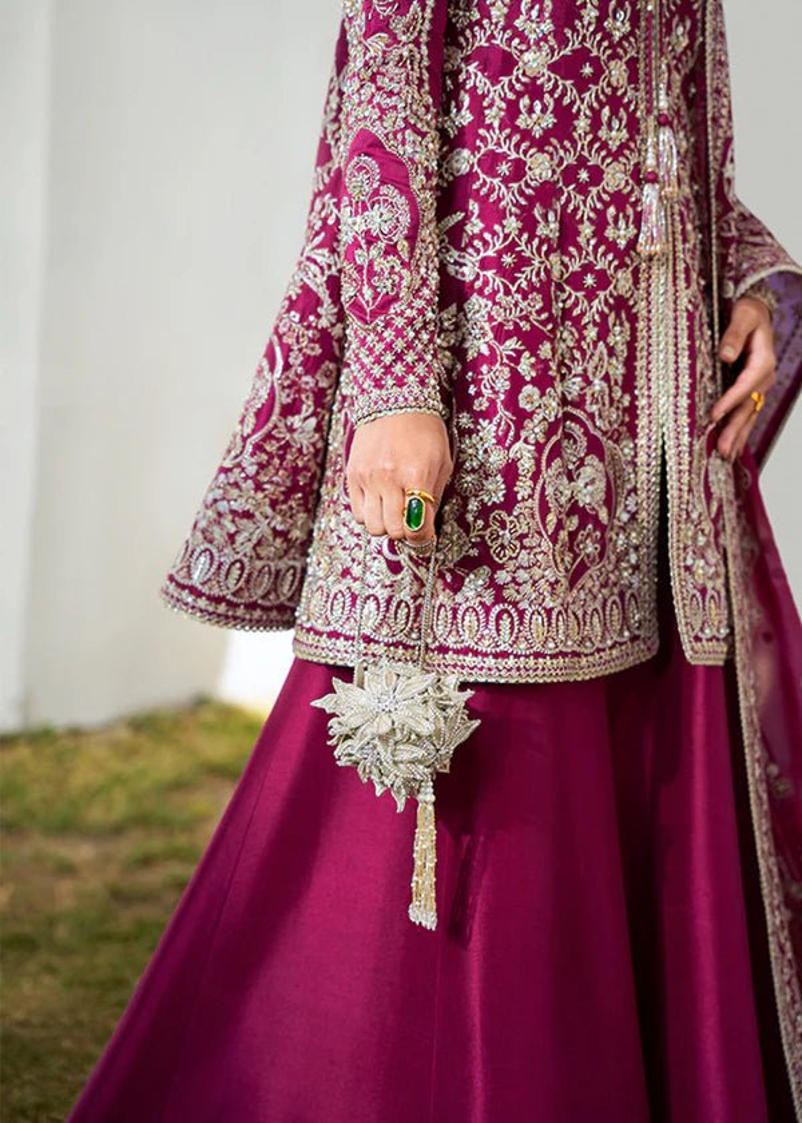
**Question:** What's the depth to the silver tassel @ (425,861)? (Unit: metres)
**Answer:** 1.45 m, roughly.

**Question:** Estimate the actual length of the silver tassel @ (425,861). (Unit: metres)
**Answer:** Roughly 0.11 m at its longest.

